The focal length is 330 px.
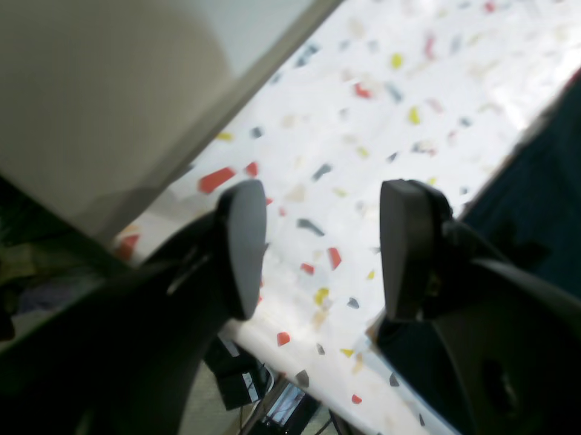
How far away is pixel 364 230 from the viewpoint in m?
0.213

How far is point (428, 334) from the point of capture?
21.5 centimetres

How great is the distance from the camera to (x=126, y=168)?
0.192 meters

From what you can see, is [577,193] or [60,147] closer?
[60,147]

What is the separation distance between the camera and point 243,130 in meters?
0.191

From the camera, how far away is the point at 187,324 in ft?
0.263

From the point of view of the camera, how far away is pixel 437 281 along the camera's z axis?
82 millimetres

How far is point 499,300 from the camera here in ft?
0.207

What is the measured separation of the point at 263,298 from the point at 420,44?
0.196 meters

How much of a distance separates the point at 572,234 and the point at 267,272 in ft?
0.790

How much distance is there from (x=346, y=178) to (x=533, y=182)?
150 mm

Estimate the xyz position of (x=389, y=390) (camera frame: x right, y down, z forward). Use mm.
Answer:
(66, 116, 212)

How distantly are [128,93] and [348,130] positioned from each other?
127 mm

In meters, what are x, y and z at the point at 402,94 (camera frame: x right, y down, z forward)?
(0.076, -0.083, 0.214)

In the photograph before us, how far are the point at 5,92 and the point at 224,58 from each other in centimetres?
11.1

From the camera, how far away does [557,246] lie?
23.4 centimetres

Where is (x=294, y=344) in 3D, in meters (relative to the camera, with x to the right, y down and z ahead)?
(0.003, 0.075, 0.194)

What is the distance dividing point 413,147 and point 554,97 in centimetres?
12.8

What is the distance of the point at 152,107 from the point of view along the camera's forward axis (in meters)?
0.194
